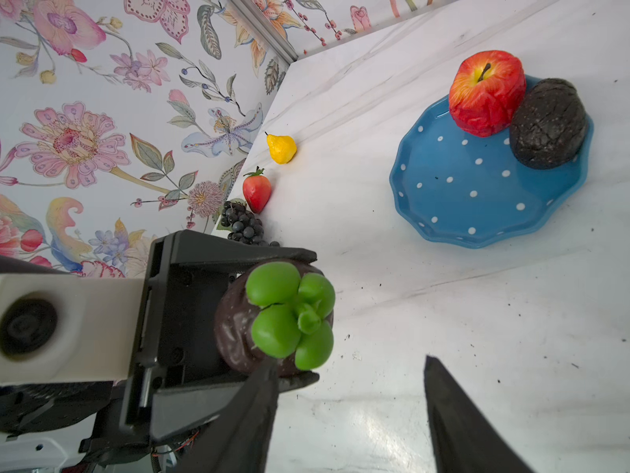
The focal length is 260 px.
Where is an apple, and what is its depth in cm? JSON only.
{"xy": [488, 87], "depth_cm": 24.9}
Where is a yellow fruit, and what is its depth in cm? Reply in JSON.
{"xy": [281, 145], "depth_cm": 51.7}
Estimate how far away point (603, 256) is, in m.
0.22
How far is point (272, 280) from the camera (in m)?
0.12
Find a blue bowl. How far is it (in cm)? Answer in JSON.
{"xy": [473, 199], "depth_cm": 28.6}
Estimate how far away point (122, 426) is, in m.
0.13
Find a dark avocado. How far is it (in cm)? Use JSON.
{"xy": [549, 123], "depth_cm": 21.5}
